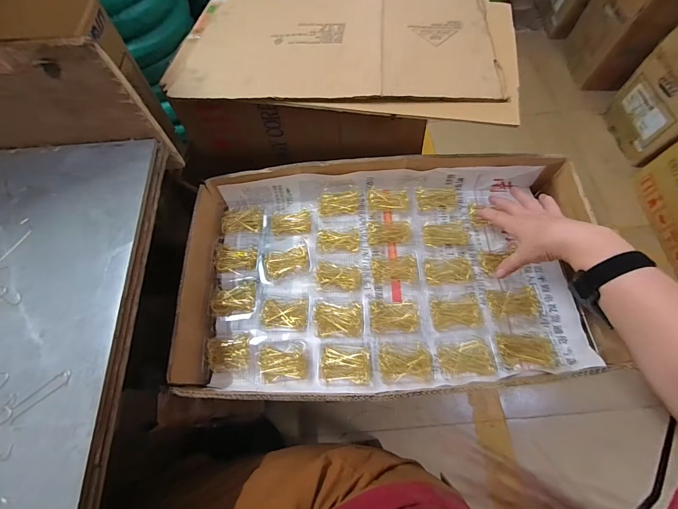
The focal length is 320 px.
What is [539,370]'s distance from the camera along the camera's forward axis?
431 mm

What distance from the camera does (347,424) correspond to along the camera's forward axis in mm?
1001

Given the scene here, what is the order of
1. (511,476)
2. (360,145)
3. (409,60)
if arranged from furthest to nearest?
(511,476) → (360,145) → (409,60)

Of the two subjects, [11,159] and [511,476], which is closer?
[11,159]

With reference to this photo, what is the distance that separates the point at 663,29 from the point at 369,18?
4.868 ft

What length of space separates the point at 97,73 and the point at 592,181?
177.8 centimetres

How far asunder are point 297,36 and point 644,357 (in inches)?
25.94

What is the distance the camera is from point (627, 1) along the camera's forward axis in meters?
1.368

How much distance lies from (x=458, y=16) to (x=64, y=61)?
593 millimetres

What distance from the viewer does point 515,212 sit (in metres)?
0.475

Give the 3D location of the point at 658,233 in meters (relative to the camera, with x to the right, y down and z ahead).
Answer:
(1.293, -0.083, 1.296)

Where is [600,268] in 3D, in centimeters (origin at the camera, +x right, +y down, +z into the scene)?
(27.9, 1.5, 34.2)

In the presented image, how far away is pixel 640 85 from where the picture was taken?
1.343 metres

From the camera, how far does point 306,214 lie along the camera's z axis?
0.559 m

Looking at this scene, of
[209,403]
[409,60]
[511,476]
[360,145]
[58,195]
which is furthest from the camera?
[511,476]

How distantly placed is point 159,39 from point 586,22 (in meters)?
1.928

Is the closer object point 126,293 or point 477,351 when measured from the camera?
point 126,293

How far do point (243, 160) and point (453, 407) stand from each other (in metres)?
0.944

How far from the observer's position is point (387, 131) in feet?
1.971

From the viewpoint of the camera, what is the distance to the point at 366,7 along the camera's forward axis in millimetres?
593

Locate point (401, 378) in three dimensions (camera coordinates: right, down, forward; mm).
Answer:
(87, 172, 444)

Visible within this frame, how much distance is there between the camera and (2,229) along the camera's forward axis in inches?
16.89

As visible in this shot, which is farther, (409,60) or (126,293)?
(409,60)
